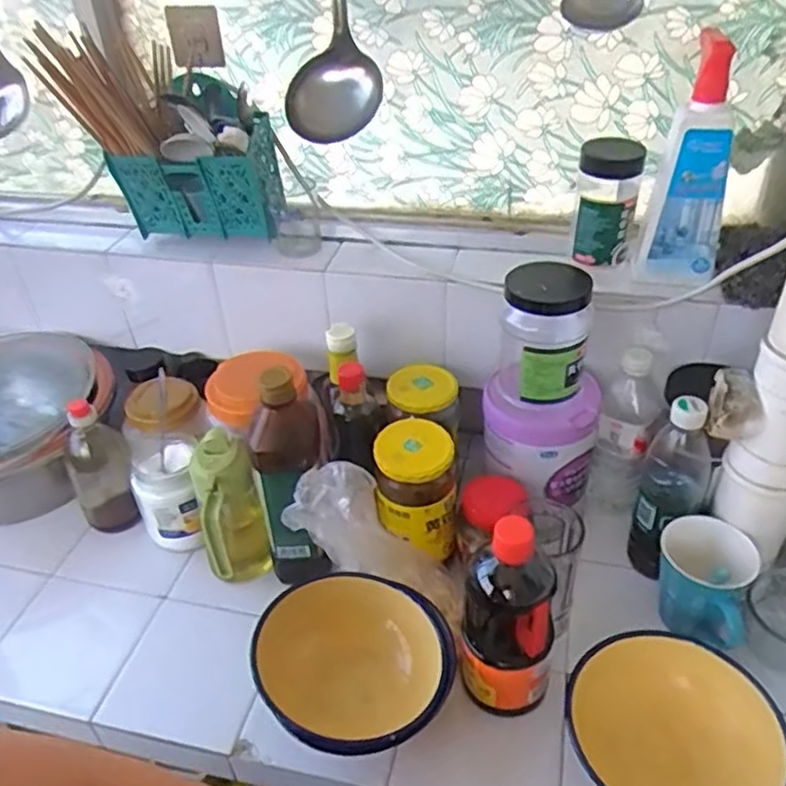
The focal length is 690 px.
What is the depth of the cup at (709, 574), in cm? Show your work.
Edges: (710, 516), (710, 645)
Real span ≈ 13.0 cm
Span in the image = 645 - 516 = 129 px
Depth = focal length * real span / span in the image = 690 * 13.0 / 129 = 69.5 cm
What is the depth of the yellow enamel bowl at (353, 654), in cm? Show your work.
Edges: (250, 664), (456, 664)
Real span ≈ 19.5 cm
Span in the image = 456 - 250 = 206 px
Depth = focal length * real span / span in the image = 690 * 19.5 / 206 = 65.3 cm
